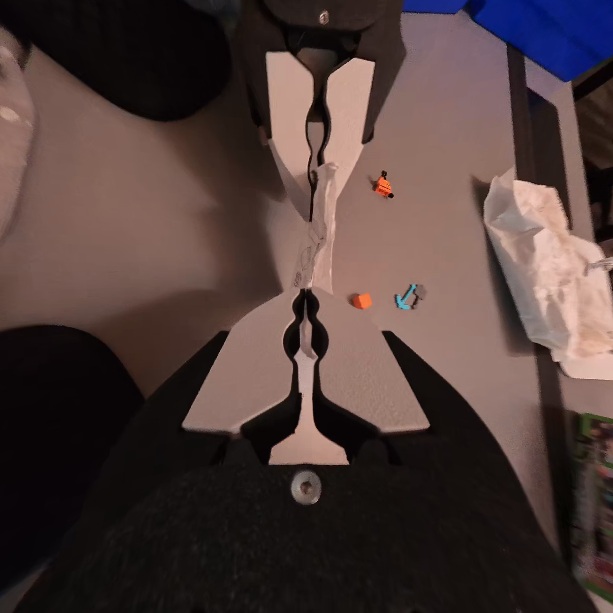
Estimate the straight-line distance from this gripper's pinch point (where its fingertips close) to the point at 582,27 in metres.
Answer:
0.688

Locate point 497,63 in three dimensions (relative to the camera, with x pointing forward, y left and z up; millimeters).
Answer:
(429, -319, 406)

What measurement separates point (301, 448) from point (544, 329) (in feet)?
1.012

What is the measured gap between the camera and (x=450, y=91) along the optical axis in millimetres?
369

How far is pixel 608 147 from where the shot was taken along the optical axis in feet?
7.569

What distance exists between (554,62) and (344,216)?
1.929 feet

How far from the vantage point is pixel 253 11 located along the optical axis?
0.135 metres

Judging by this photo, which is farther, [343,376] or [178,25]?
[178,25]

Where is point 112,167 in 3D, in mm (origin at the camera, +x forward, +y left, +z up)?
(197, 149, 106)

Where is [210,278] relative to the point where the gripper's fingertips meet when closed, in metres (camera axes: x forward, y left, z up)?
(0.066, 0.078, 0.015)

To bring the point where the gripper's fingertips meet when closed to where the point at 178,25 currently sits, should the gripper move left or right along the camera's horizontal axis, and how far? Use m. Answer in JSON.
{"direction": "left", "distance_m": 0.105}

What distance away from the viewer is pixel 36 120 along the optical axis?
0.184 meters

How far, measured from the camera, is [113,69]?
189 millimetres

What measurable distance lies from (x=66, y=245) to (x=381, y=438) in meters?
0.231

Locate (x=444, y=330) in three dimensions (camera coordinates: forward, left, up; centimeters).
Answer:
(29.2, -15.7, -2.7)

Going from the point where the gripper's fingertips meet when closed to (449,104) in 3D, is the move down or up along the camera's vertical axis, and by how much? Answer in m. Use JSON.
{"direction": "up", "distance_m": 0.276}

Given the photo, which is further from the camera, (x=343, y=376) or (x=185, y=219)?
(x=185, y=219)

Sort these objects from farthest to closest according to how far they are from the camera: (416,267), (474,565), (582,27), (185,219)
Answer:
(582,27) > (416,267) > (185,219) > (474,565)

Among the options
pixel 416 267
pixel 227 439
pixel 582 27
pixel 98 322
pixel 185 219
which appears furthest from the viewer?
pixel 582 27

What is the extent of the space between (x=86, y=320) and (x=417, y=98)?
17.46 inches

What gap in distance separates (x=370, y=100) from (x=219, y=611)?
0.690ft

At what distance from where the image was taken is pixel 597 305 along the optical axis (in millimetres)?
366

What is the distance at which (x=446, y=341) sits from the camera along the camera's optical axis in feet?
0.954

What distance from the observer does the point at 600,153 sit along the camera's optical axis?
2219 millimetres

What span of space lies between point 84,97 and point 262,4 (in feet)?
0.525

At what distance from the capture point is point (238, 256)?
0.221 metres
